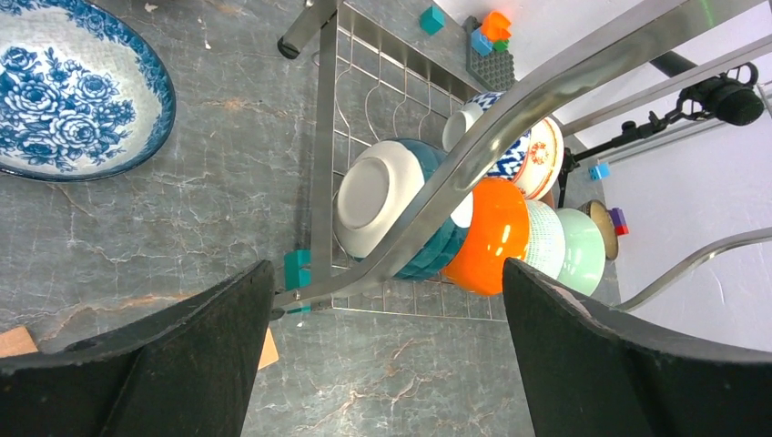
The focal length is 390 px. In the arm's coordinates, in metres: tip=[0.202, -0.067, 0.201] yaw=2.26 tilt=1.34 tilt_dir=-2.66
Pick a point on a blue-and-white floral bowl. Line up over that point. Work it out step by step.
Blue-and-white floral bowl: pixel (86, 91)
Where the gripper would land: (214, 320)
Offset right in the picture ≈ -0.110 m
Offset up in the picture ≈ 0.140 m
Picture right, in the arm's axes = (cos(yaw), sin(yaw)) = (cos(2.26), sin(2.26)) = (-0.636, 0.772)
Picture up, in the arm's axes = (-sin(yaw), cos(yaw)) = (-0.772, -0.636)
Move = offset right · picture right + offset up · picture up = -0.110 · (-0.636, 0.772) + 0.140 · (-0.772, -0.636) = (-0.038, -0.174) m
New position = tip + move = (0.202, -0.067) + (-0.038, -0.174) = (0.164, -0.241) m
Length of the move = √((-0.038)² + (-0.174)²) = 0.178 m
Already lined up (within 0.02 m)? 0.178 ≥ 0.02, so no
